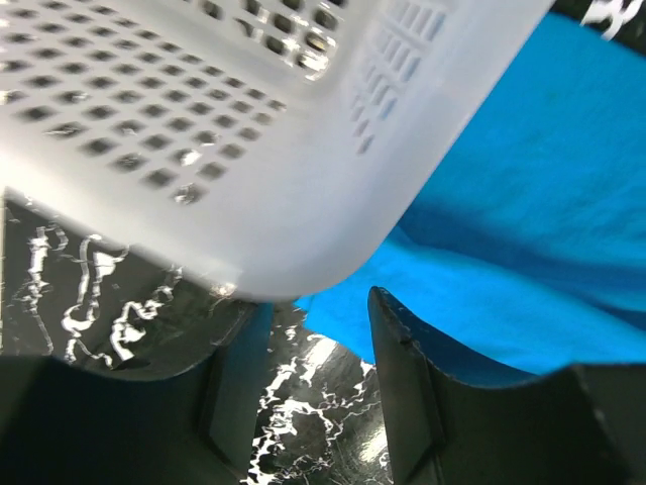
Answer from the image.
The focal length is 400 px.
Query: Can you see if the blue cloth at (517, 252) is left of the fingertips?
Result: No
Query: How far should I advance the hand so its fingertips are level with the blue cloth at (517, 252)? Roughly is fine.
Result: 0.05 meters
